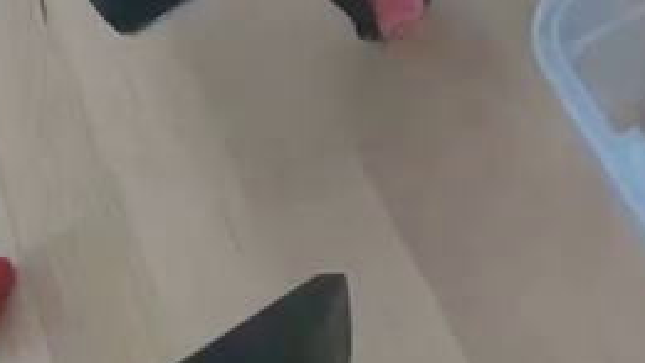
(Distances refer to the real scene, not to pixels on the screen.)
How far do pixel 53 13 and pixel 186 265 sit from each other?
0.160 metres

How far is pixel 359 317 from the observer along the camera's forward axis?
1.005ft

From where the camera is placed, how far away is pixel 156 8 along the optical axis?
0.275 metres

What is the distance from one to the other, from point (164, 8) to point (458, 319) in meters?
0.149

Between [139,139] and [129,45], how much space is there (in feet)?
0.171

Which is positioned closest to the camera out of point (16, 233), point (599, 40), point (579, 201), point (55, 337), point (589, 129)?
point (589, 129)

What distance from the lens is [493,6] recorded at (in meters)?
0.346

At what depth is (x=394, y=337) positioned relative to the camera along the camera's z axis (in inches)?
11.77

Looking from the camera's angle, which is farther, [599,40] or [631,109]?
[631,109]

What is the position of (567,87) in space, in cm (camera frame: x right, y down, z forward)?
(7.3, -2.8, 23.0)

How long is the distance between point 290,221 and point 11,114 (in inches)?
5.95

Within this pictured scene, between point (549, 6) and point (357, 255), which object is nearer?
point (549, 6)

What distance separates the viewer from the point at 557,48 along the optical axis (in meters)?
0.233

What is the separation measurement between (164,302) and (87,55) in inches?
5.29

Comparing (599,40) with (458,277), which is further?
(458,277)

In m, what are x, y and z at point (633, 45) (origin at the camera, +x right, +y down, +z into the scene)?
(0.109, -0.048, 0.267)

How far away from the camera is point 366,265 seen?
1.030 feet

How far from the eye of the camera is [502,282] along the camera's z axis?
0.294 m

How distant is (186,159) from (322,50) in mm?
75

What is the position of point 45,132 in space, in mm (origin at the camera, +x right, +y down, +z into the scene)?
(-121, -22, 389)

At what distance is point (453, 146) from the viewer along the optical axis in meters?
0.324

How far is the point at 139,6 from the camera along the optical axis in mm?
272

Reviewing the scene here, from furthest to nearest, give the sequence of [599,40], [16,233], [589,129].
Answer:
[16,233] → [599,40] → [589,129]
